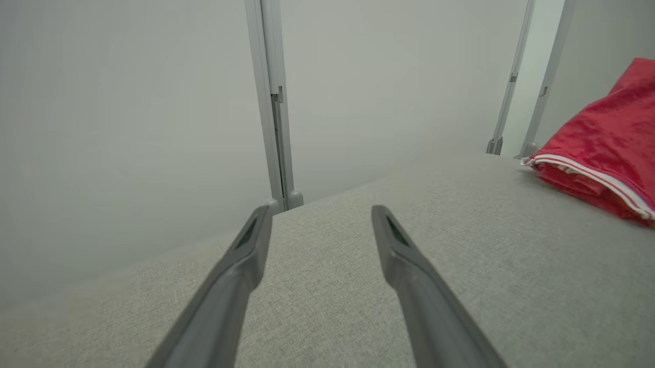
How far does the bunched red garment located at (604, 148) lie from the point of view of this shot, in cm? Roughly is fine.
Approx. 33cm.

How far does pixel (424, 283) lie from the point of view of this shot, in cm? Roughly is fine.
Approx. 7cm.

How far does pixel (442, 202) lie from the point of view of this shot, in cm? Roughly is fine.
Approx. 34cm.

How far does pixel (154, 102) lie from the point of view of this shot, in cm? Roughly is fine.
Approx. 43cm.

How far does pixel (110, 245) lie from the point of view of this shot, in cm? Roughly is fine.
Approx. 47cm.

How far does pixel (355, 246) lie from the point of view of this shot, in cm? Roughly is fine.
Approx. 26cm.

